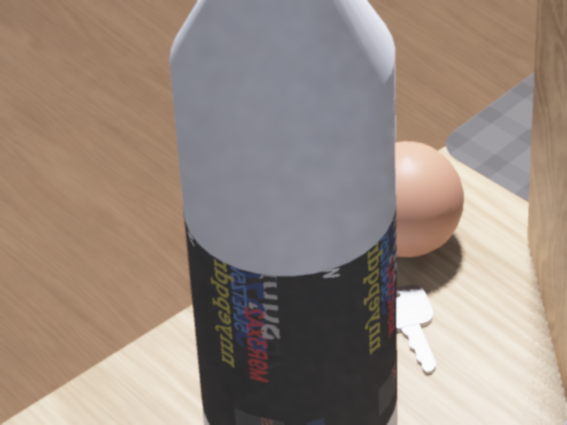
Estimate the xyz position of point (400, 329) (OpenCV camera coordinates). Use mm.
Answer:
(56, 57, 1103)

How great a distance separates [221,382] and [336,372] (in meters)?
0.052

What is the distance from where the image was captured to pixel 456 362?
108.8 centimetres

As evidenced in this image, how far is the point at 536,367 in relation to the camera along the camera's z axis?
1.083 meters

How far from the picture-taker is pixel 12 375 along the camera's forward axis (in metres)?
2.059

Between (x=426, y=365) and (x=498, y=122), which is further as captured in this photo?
(x=498, y=122)

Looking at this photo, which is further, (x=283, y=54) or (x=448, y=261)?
(x=448, y=261)

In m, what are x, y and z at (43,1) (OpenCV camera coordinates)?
(-0.258, -0.227, 2.465)

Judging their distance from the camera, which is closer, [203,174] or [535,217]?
[203,174]

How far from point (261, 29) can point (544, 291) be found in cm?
30.6

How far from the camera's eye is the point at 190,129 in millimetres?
886

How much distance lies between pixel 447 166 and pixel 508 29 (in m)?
1.300

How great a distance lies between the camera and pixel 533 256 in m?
1.131

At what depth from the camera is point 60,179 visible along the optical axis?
2252 millimetres

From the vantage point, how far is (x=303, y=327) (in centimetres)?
93.4

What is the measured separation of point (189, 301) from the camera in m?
2.119

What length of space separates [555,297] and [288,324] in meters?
0.188

